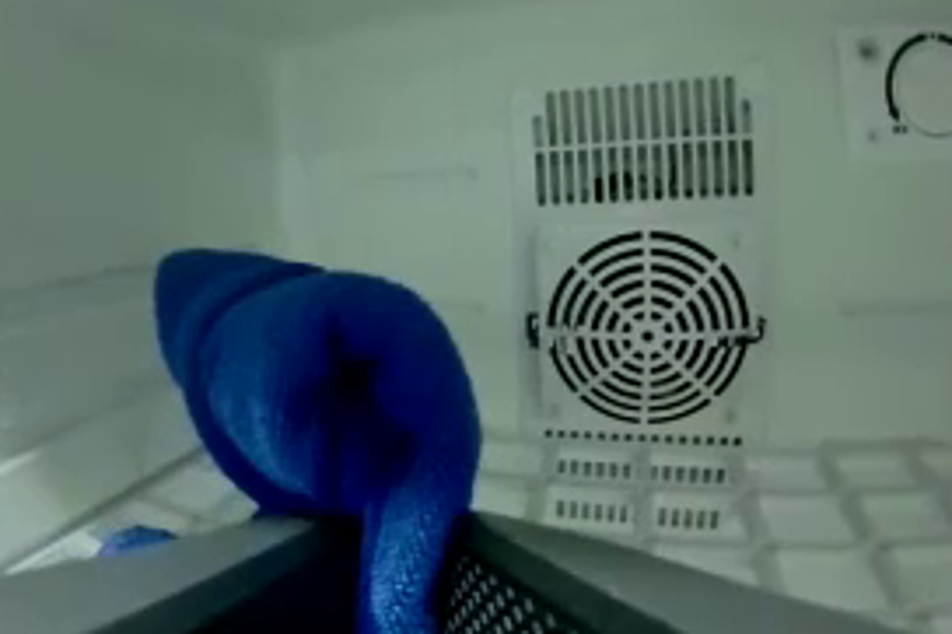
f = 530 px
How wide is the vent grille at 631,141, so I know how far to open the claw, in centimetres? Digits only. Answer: 4.7
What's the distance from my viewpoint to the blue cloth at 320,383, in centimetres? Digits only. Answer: 9.3
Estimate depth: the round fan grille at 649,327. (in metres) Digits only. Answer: 0.197
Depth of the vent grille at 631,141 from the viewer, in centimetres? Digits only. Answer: 20.2
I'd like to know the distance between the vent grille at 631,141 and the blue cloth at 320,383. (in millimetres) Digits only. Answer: 167
